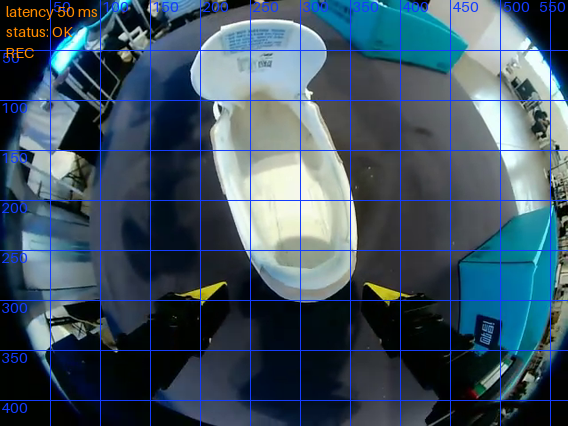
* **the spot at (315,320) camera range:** 19.1 cm
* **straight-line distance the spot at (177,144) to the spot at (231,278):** 20.9 cm
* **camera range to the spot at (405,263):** 19.9 cm
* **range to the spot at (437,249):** 20.1 cm
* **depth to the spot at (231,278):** 19.8 cm
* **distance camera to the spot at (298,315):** 19.2 cm
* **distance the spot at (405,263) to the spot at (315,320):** 12.9 cm
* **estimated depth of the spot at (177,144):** 22.5 cm
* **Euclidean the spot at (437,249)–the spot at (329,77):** 31.1 cm
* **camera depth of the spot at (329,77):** 24.2 cm
